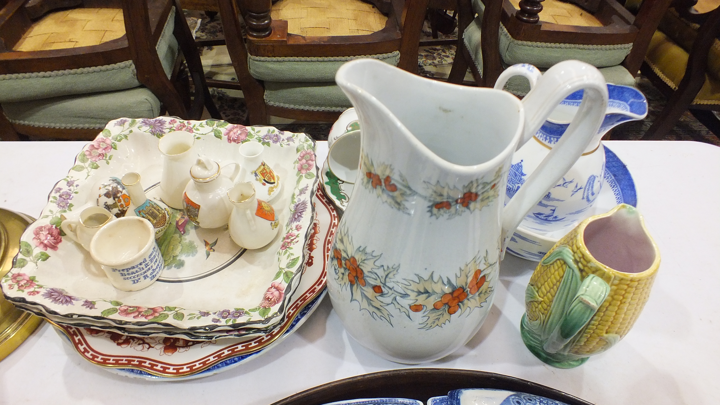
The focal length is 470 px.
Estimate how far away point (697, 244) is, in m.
0.585
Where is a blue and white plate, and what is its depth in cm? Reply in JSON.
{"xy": [602, 205], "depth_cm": 55.9}
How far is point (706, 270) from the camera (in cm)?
55.8
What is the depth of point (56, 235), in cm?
53.4
